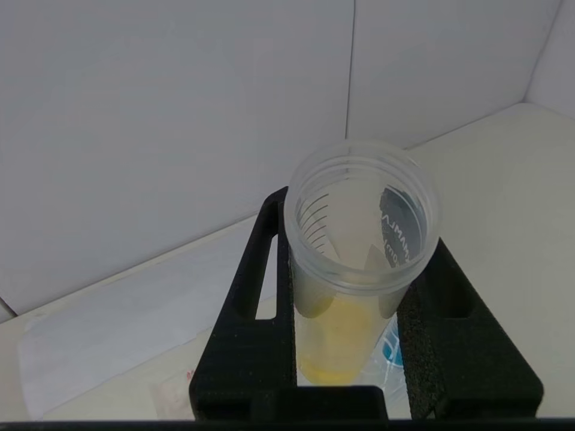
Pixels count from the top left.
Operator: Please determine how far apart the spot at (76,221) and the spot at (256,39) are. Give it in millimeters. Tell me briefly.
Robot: Roughly 234 millimeters in a straight line.
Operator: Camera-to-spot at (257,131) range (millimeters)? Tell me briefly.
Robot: It's roughly 407 millimeters from the lens.
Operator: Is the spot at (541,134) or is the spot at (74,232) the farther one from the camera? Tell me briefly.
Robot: The farther one is the spot at (541,134).
